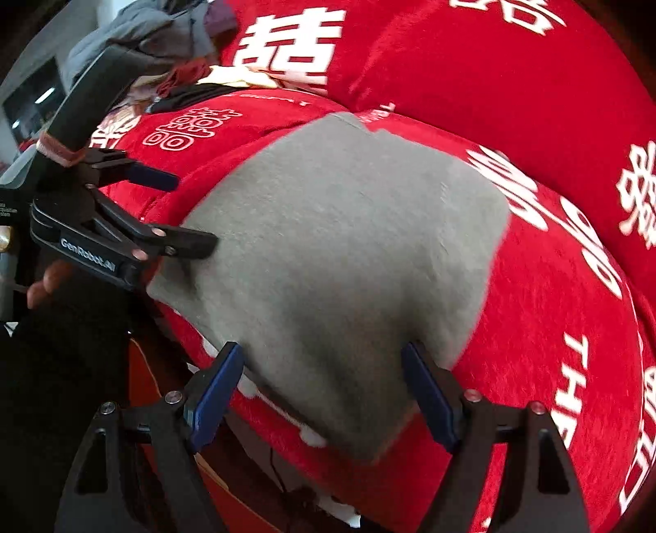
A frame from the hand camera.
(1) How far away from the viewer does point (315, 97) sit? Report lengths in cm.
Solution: About 50.9 cm.
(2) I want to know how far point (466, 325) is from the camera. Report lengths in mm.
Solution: Somewhere near 114 mm.
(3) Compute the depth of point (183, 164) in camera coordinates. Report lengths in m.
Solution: Its depth is about 0.313 m.
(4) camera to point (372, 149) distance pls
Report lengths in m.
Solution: Point (372, 149) sits about 0.206 m away.
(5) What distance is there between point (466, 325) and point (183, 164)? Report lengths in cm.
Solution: About 40.1 cm apart.
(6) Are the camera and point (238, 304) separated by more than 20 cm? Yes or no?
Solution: No
